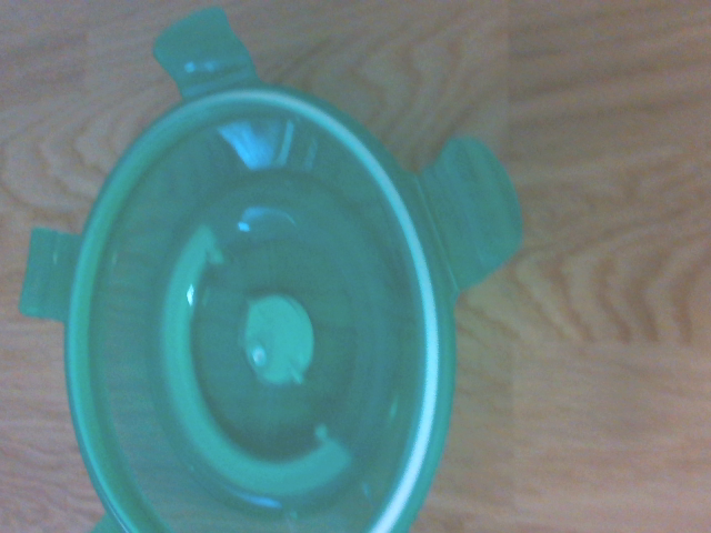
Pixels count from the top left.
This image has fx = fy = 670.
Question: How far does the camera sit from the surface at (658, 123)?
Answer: 17.1 centimeters

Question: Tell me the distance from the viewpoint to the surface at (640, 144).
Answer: 17.3 centimeters

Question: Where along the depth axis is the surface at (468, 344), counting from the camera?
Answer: 19.2 centimeters

